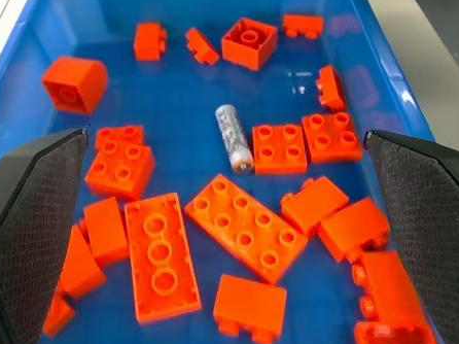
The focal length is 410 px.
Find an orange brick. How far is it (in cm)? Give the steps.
Position in the image: (165, 284)
Endpoints: (144, 200), (170, 316)
Apparent size = √((170 − 144)² + (316 − 200)²) = 119 px
Physical size ≈ 6.0 cm
Depth = focal length × physical size ÷ apparent size = 410 × 6.0 ÷ 119 = 20.7 cm
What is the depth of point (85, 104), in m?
0.273
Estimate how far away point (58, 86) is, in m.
0.269
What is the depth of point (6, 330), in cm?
6.1
